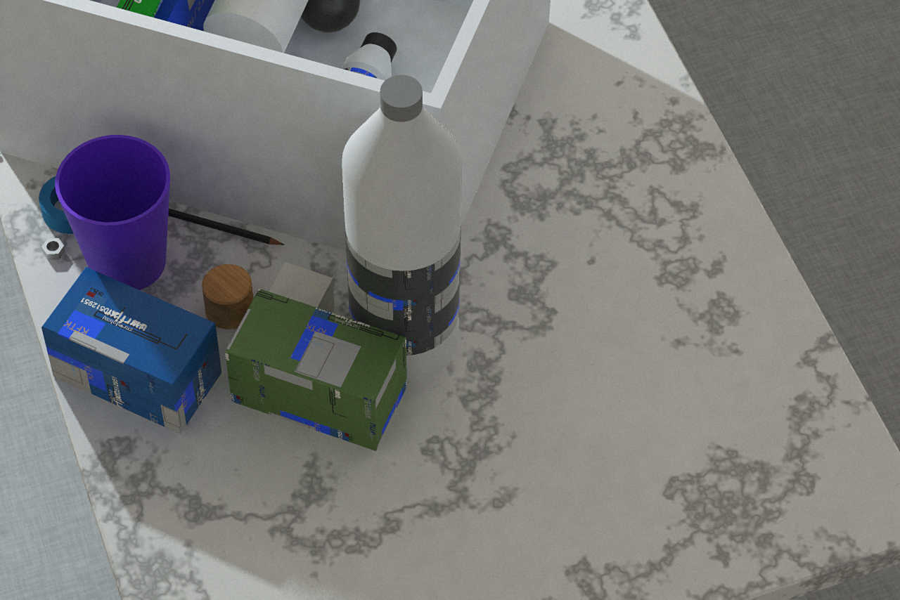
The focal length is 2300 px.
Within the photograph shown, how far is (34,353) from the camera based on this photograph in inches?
117.39

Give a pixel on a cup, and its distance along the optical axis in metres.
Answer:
(116, 194), 1.891 metres

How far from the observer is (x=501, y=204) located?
1949 mm

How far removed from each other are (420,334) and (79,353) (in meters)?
0.266

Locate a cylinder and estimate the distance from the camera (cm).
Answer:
[227, 295], 184.6 cm

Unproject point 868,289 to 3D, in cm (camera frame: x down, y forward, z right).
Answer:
(-1.4, 305.2, 55.6)

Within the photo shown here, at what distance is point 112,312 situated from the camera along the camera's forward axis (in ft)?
5.884

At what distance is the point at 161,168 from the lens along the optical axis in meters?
1.841

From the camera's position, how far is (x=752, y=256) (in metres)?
1.920

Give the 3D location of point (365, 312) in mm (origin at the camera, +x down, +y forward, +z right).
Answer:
(10, 1782, -65)

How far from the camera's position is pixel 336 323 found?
5.867 ft

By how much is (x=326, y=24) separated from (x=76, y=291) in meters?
0.370

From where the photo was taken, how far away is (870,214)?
312.3 cm

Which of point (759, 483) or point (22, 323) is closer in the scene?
point (759, 483)

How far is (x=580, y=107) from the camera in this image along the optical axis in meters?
2.010

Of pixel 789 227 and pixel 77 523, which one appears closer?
pixel 77 523

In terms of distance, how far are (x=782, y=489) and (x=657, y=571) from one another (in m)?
0.124

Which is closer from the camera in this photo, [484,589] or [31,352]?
[484,589]

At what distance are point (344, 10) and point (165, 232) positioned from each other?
288mm
